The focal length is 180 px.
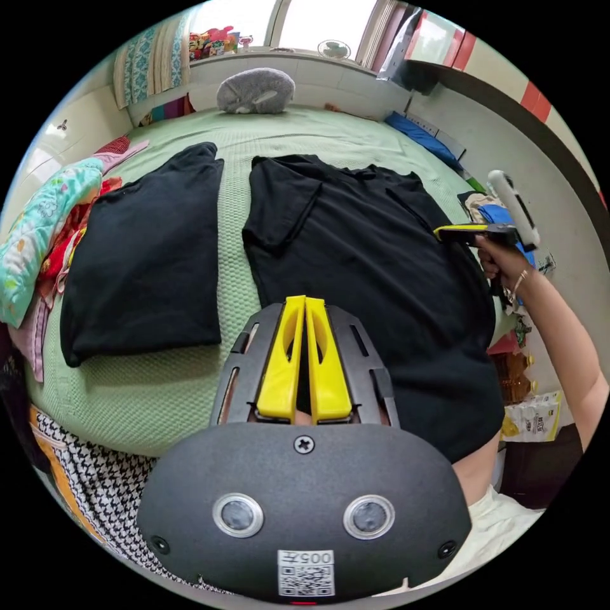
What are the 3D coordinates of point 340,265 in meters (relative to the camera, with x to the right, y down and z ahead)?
(0.042, -0.057, 0.233)

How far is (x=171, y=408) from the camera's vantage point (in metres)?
0.149

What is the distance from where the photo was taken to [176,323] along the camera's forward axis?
5.87 inches

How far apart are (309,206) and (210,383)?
0.938ft

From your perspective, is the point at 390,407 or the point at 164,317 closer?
the point at 390,407

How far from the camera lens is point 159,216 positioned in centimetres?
16.9

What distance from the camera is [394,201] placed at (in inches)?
12.35

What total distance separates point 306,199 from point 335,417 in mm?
302

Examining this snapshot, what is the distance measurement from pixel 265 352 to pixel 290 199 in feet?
0.862

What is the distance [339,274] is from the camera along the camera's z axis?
0.228 metres

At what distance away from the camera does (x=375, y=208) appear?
291 mm

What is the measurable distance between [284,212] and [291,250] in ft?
0.220

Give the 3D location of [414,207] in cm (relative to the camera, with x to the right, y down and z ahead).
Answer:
(23.0, -21.9, 31.1)

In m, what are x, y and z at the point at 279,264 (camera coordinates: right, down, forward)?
(-0.037, -0.056, 0.221)

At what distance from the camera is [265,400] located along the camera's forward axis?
64 millimetres

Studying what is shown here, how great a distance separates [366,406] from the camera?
6.3 centimetres

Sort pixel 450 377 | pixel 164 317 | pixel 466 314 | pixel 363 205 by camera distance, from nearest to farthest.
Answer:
pixel 164 317 → pixel 450 377 → pixel 466 314 → pixel 363 205

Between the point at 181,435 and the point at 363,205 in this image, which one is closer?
the point at 181,435

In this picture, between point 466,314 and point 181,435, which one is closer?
point 181,435

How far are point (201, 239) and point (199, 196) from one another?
8.3 cm

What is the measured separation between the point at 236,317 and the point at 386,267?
216 millimetres

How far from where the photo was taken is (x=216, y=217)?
7.99 inches

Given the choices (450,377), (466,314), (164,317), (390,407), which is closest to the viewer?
(390,407)
